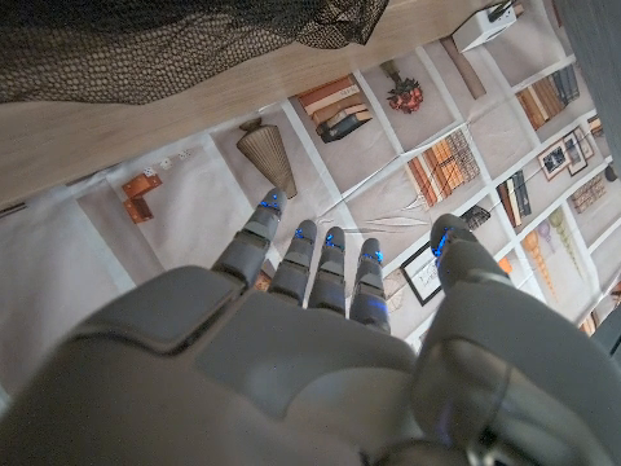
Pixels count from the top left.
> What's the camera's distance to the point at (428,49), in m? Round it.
It's 0.63 m away.
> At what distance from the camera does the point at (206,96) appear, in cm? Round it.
Estimated at 39 cm.
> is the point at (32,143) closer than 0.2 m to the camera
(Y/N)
N
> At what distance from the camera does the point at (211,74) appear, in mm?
I'd estimate 246 mm.
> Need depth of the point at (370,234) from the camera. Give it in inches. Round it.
21 in or so.
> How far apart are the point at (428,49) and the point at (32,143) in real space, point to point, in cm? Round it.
It's about 69 cm.
